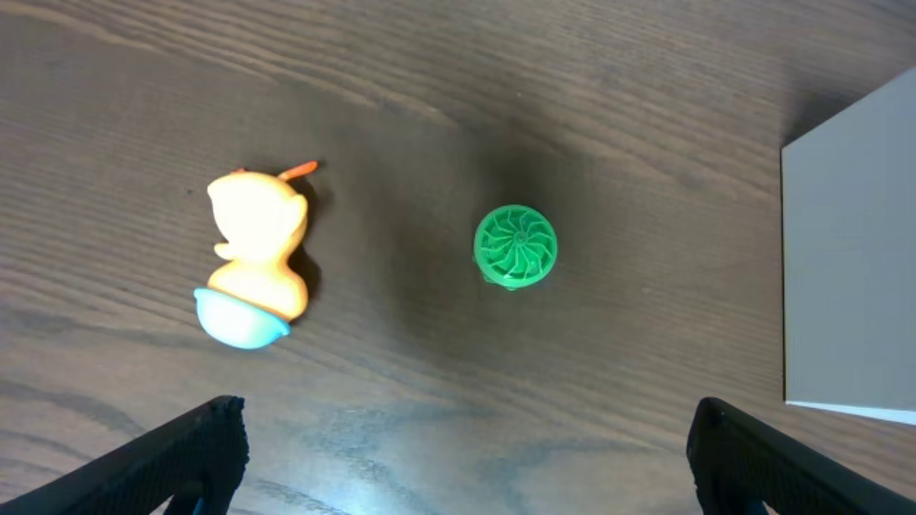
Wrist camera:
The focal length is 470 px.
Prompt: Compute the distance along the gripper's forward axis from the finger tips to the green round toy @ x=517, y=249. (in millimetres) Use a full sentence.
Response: In the gripper's forward direction, the gap from the tips to the green round toy @ x=517, y=249 measures 185 millimetres.

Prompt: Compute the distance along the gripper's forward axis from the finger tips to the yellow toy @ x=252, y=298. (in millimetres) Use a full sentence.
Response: In the gripper's forward direction, the gap from the tips to the yellow toy @ x=252, y=298 measures 144 millimetres.

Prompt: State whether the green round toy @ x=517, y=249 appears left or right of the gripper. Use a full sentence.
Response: With respect to the fingers, the green round toy @ x=517, y=249 is located on the right.

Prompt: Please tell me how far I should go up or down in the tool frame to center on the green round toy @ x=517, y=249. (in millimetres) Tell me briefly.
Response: The gripper should go 47 millimetres down.

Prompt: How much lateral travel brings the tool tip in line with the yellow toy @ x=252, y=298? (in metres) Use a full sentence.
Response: The lateral shift required before the jaws line up with the yellow toy @ x=252, y=298 is 0.112 metres left.

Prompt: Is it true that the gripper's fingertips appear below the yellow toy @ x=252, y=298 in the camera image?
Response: Yes.

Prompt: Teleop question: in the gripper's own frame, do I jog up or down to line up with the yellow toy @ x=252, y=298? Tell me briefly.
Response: It's down.

